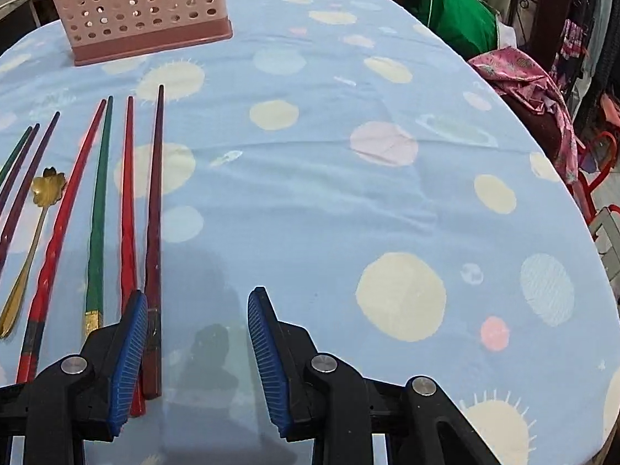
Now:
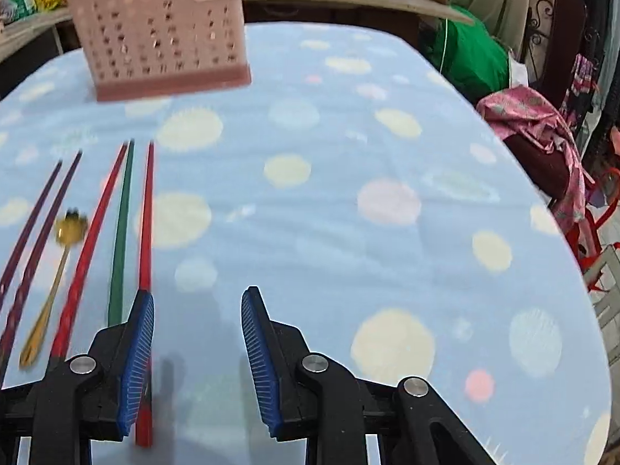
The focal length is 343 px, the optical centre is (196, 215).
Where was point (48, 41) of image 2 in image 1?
[25, 15]
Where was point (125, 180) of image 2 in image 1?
[104, 135]
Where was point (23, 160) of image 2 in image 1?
[0, 128]
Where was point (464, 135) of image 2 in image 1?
[456, 83]
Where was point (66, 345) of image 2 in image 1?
[45, 309]
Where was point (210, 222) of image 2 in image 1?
[195, 169]
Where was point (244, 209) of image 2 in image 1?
[230, 154]
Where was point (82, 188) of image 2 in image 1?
[60, 147]
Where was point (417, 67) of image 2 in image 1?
[404, 20]
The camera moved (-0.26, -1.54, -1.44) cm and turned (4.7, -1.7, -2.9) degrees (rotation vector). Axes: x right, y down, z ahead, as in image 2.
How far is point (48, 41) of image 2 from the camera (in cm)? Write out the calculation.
Same point in image 1: (25, 15)
Lens distortion: too large to triangulate
Estimated depth ≈ 74.2 cm
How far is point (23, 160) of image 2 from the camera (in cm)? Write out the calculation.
Same point in image 1: (0, 128)
Lens distortion: too large to triangulate
Estimated depth ≈ 32.3 cm
